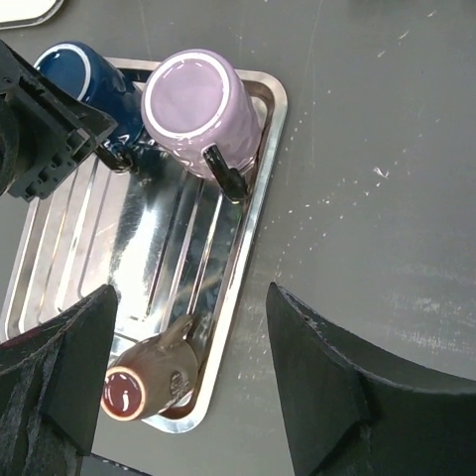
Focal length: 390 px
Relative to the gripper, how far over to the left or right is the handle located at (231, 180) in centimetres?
2.9 right
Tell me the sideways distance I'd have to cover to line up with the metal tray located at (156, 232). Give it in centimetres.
4.1 left
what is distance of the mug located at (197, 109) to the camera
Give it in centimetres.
29.9
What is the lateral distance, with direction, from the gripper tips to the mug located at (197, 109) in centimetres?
0.2 right
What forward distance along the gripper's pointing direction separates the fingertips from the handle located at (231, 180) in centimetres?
16.4
